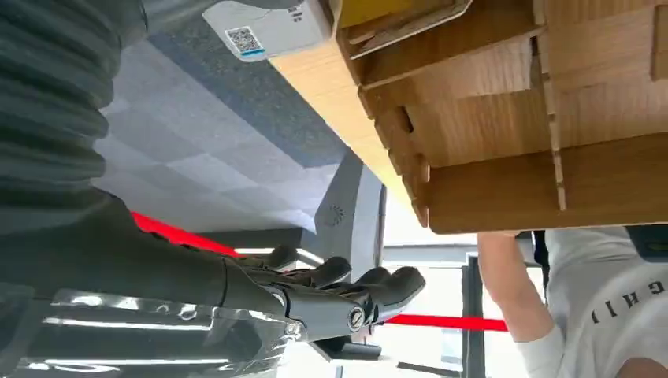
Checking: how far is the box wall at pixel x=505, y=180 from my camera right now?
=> Somewhere near 26.2 centimetres.
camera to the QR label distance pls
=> Approximately 25.6 centimetres.
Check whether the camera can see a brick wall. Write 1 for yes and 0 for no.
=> 0
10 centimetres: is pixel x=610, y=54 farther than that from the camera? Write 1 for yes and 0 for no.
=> 1
